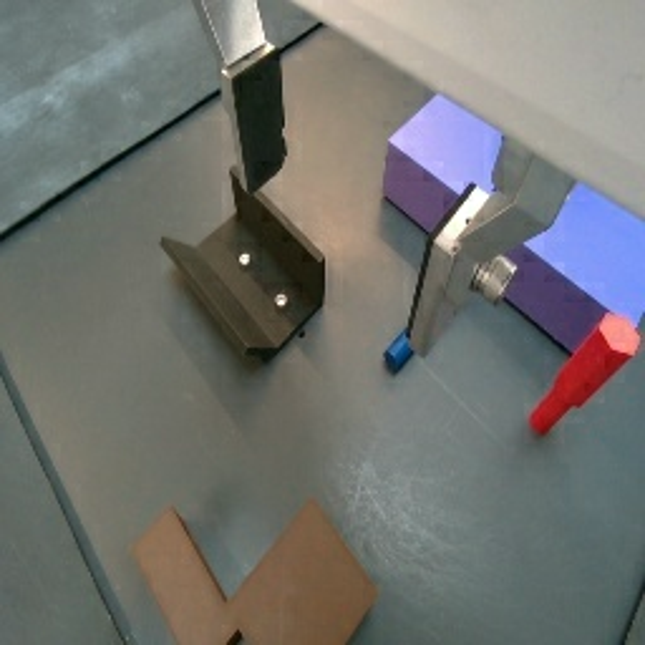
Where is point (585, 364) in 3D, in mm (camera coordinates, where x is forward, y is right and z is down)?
(243, 169, 20)

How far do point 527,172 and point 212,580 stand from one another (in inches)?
9.25

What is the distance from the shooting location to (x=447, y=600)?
25.9 cm

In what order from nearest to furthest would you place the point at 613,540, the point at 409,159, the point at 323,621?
the point at 323,621, the point at 613,540, the point at 409,159

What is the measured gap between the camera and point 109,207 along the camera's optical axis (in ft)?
1.35

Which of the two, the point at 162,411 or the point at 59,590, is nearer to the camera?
the point at 59,590

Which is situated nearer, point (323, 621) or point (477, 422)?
point (323, 621)

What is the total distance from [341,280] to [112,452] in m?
0.22

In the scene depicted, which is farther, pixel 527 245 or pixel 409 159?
pixel 409 159

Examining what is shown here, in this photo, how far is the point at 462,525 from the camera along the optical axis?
280 millimetres

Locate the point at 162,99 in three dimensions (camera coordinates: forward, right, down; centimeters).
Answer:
(45.6, -17.8, -19.5)

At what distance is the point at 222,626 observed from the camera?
0.23 m

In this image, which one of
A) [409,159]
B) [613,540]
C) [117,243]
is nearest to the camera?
[613,540]

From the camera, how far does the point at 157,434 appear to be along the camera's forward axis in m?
0.31

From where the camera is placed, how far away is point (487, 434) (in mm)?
308

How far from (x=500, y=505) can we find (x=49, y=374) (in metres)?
0.37

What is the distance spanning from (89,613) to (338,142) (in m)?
0.40

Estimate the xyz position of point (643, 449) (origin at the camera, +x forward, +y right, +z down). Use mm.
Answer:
(303, 255, 74)

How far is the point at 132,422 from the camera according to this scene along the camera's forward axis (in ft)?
1.02

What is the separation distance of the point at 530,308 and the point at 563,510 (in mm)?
126

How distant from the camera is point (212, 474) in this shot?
294 mm

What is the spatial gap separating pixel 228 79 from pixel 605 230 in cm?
33.2

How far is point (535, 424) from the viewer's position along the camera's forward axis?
0.30 meters
